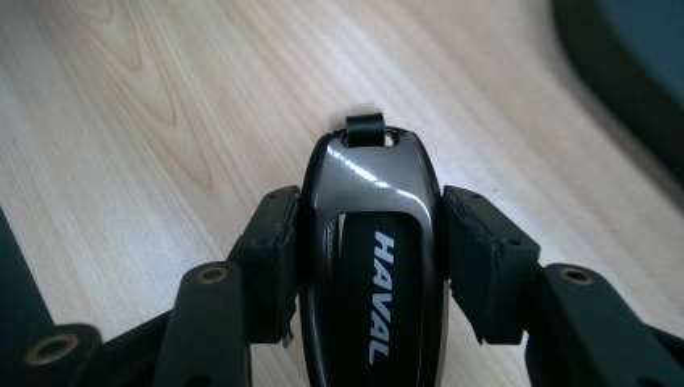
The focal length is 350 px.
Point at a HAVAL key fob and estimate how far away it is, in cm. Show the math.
Position in the image: (371, 242)
Edge pixels: (300, 252), (434, 249)
Apparent size = √((434 - 300)² + (252 - 249)²) = 134 px
Physical size ≈ 3.2 cm
Depth = focal length × physical size / apparent size = 350 × 3.2 / 134 = 8.4 cm
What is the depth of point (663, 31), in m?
0.13
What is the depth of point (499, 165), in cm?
15.5
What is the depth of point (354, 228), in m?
0.08
